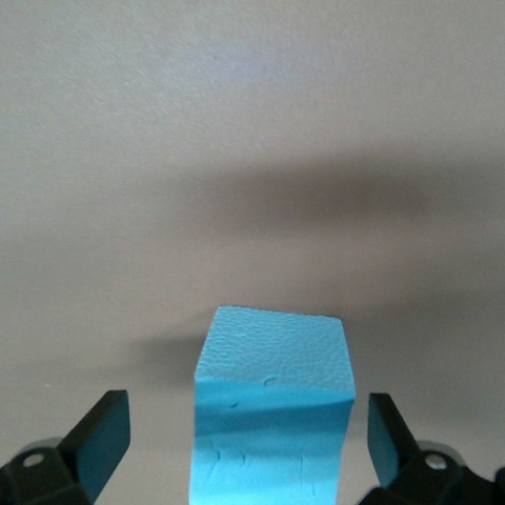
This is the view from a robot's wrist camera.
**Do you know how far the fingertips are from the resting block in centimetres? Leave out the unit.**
2.2

